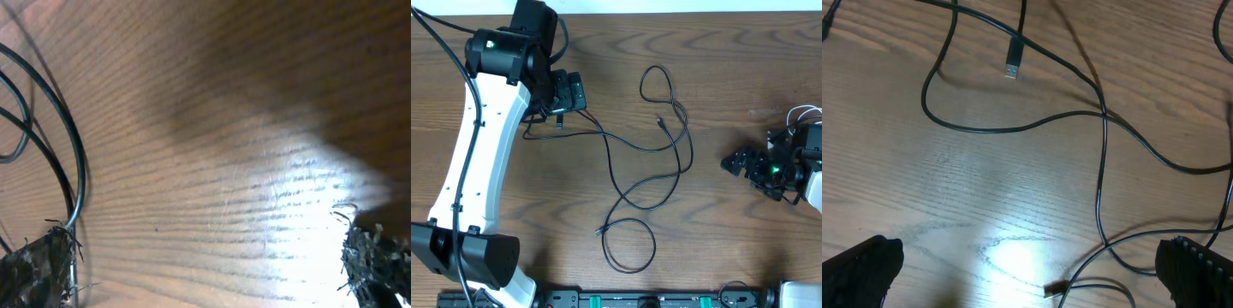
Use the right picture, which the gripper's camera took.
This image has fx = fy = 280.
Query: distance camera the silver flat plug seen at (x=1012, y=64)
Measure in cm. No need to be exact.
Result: 30 cm
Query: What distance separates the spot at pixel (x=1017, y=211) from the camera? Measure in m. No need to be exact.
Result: 0.34 m
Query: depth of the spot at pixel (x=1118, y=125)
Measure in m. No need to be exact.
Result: 0.32 m
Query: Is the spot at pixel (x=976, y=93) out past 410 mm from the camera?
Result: No
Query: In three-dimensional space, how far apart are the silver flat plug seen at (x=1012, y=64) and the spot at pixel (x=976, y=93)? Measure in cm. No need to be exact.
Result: 5 cm
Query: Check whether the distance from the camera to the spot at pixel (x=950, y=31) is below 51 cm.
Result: Yes
